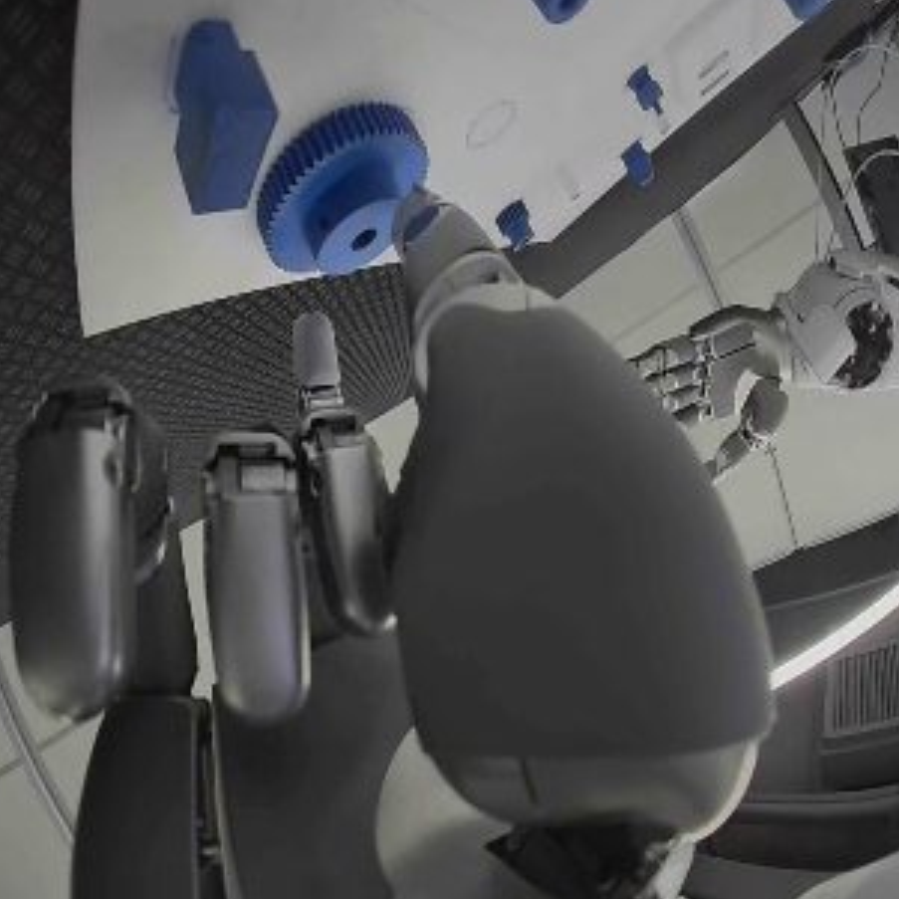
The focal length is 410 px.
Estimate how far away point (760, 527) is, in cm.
124.0
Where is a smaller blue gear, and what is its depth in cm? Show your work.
Location: (333, 195)
Edge pixels: (292, 270), (387, 104)
Apparent size = sqrt((387 - 292)^2 + (270 - 104)^2) = 191 px
True size: about 5.8 cm
Depth = focal length * true size / apparent size = 410 * 5.8 / 191 = 12.5 cm
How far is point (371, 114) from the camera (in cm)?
11.0
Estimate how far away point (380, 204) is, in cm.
12.2
